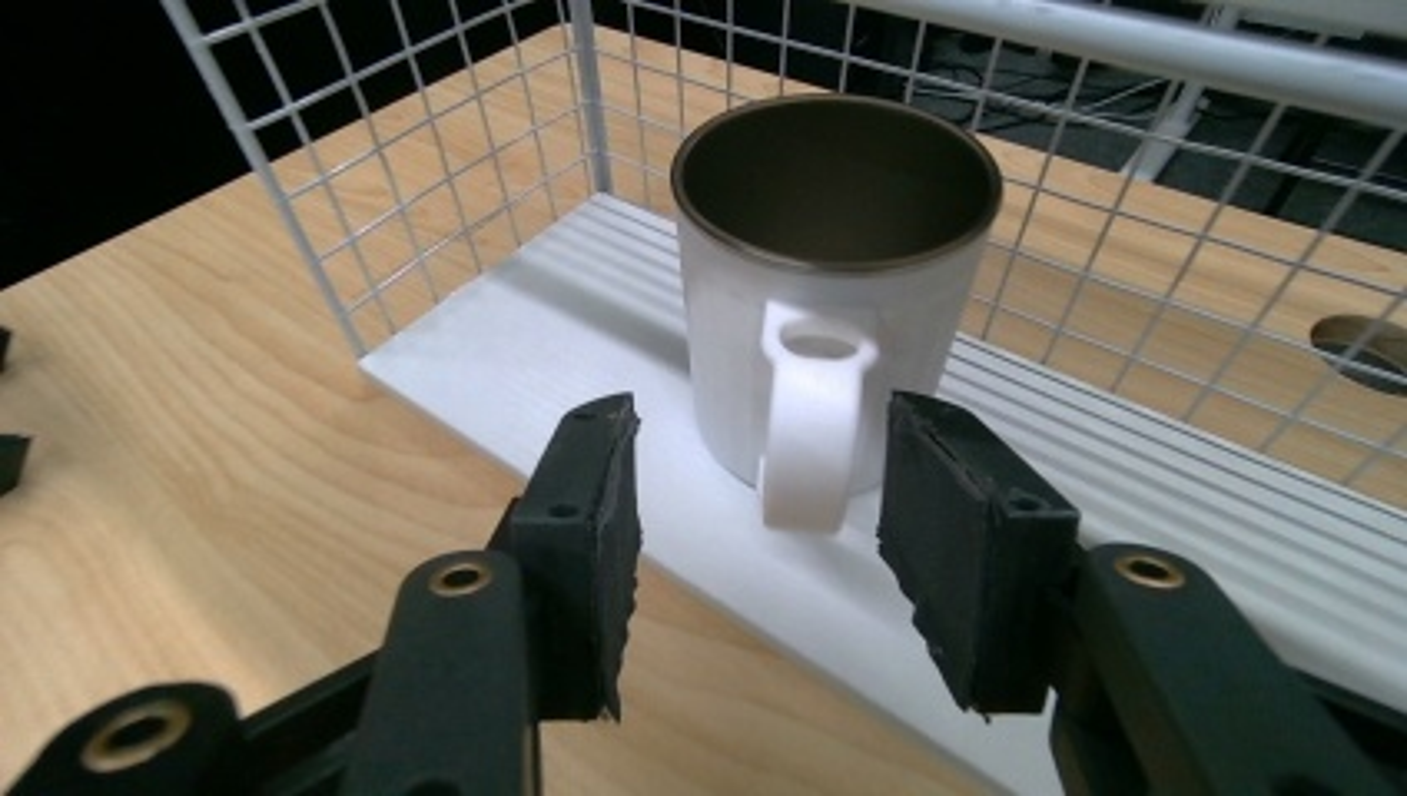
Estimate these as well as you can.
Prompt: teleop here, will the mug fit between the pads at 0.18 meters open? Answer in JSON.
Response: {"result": true}

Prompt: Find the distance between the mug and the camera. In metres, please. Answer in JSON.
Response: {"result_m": 0.242}

